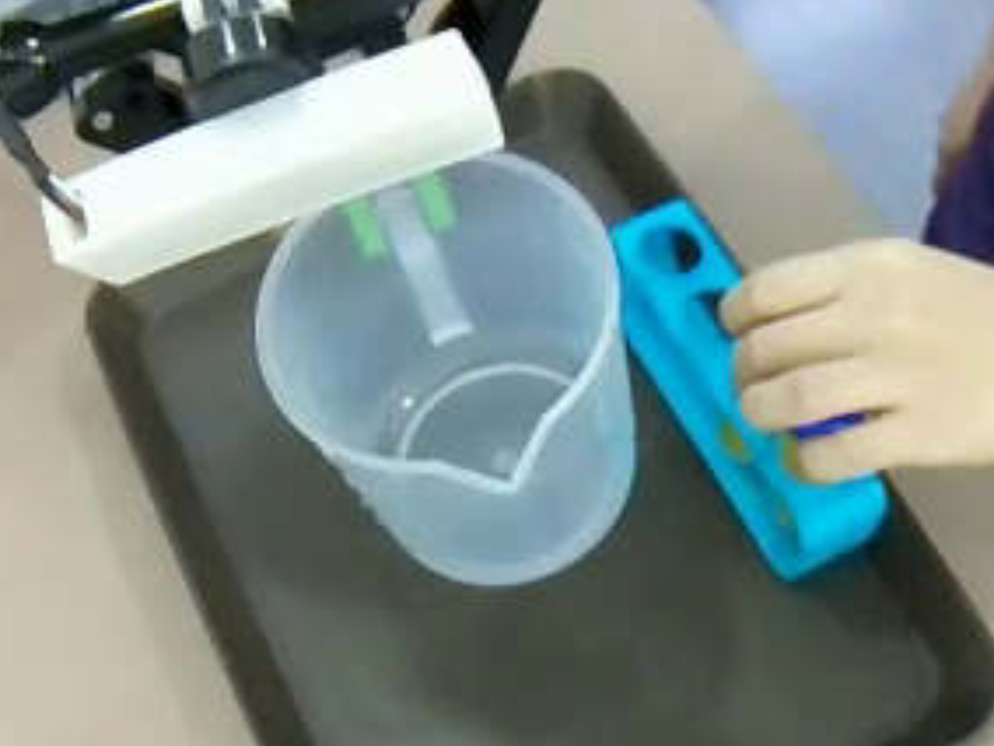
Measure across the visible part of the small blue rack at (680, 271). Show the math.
Physical size ≈ 17.2 cm
Edges: (631, 221), (843, 551)
Apparent size = sqrt((843 - 631)^2 + (551 - 221)^2) = 392 px
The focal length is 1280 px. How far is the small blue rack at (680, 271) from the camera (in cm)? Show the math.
Depth = focal length * physical size / apparent size = 1280 * 17.2 / 392 = 56.2 cm
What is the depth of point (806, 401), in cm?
40.0
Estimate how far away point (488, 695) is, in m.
0.533
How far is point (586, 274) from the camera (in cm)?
35.4
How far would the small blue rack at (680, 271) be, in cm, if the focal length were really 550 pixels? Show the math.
Depth = focal length * physical size / apparent size = 550 * 17.2 / 392 = 24.1 cm
